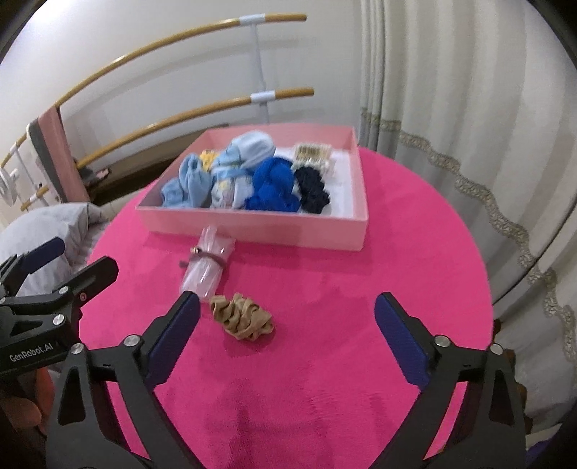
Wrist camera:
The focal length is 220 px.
Which is more close to camera, the pink desk at [325, 361] or the pink box at [260, 231]? Answer in a sentence.
It's the pink desk.
Tell me how far into the scene the tan scrunchie at [242, 316] sits, measured from the camera. Answer in a sentence.
That's 16.7 cm.
Tell me the distance from the viewpoint to the surface at [235, 298]. Answer in a sentence.
It's 18.1 cm away.
Need depth of the surface at [296, 64] from the camera. Answer in a sentence.
It's 120.9 cm away.
Can you tell if the surface at [121, 168] is more than 200 cm away from the camera? Write 1 for yes and 0 for no.
0
Let me know the depth of the surface at [430, 119]. Answer in a sentence.
I'd estimate 90.0 cm.
What depth does the camera see the surface at [189, 229] at? Tell me briefly.
Approximately 26.0 cm.
